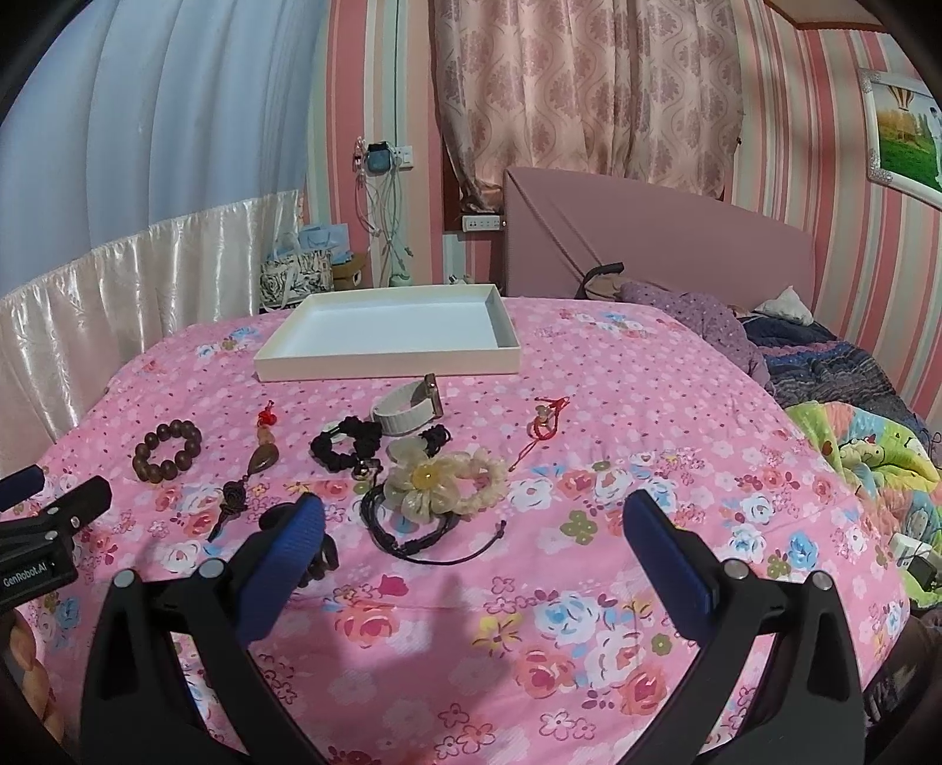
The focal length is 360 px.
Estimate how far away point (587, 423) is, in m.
0.347
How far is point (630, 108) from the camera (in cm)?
105.4
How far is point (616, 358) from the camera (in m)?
0.448
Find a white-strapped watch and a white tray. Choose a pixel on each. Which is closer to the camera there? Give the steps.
White-strapped watch: pixel (423, 405), depth ≈ 33.3 cm
White tray: pixel (449, 328), depth ≈ 53.9 cm
Compare the depths: 33.3 < 53.9
Closer to the camera: white-strapped watch
